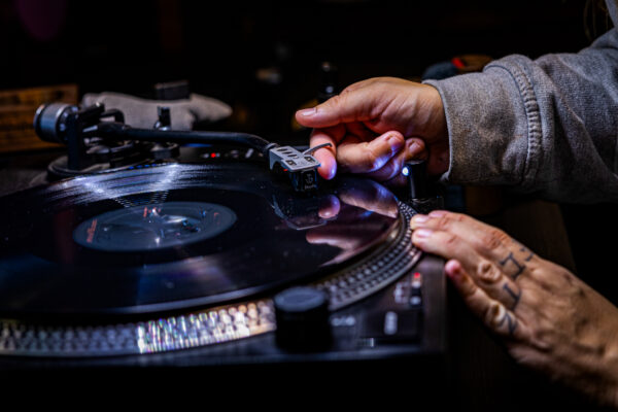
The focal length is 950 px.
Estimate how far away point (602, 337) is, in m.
0.636
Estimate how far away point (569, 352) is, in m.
0.611
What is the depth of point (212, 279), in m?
0.561
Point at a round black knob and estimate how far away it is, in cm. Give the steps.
Position in the image: (302, 319)
Endpoints: (297, 287), (307, 350)
Span in the image = sqrt((307 - 297)^2 + (350 - 287)^2) = 64 px
Physical span: about 3.4 cm
Distance from the camera = focal length * physical span / span in the image = 950 * 3.4 / 64 = 50.5 cm
